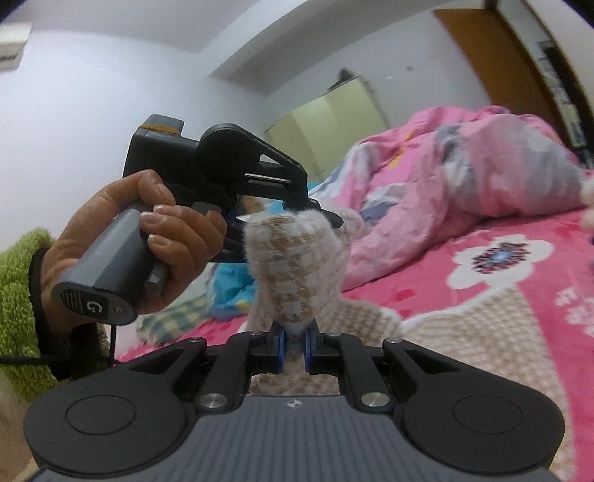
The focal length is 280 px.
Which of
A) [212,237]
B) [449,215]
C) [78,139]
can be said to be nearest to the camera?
[212,237]

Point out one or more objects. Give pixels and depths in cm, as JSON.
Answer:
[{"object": "yellow-green wardrobe", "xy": [334, 111], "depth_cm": 205.3}]

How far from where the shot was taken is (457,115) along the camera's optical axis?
914 mm

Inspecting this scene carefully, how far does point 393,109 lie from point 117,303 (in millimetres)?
2650

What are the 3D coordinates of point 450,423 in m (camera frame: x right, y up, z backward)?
(0.032, -0.035, -0.044)

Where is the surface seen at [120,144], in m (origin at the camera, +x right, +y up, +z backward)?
(-0.980, 0.624, -1.228)

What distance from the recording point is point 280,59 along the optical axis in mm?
2424

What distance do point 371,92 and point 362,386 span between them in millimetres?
2602

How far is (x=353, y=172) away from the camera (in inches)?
33.97

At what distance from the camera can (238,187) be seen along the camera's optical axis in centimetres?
19.9

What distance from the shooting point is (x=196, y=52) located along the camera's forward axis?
1.901 m

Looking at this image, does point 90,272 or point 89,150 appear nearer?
point 90,272

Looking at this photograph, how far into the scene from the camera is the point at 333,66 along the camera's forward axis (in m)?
2.240

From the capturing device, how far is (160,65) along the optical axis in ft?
5.118

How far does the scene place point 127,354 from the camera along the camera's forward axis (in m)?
0.868

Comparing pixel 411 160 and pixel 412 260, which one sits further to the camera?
pixel 411 160

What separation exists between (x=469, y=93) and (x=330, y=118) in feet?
4.212

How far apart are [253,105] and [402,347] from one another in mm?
2812
